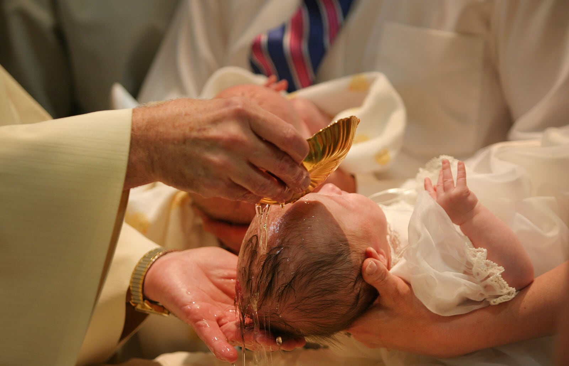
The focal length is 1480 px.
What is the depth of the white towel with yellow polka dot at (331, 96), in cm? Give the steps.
Endpoints: (219, 69), (395, 158)
Real size ≈ 20.9 cm
Apparent size = √((395 - 219)² + (158 - 69)²) = 197 px
Distance from the camera = focal length × real size / apparent size = 1480 × 20.9 / 197 = 157.0 cm
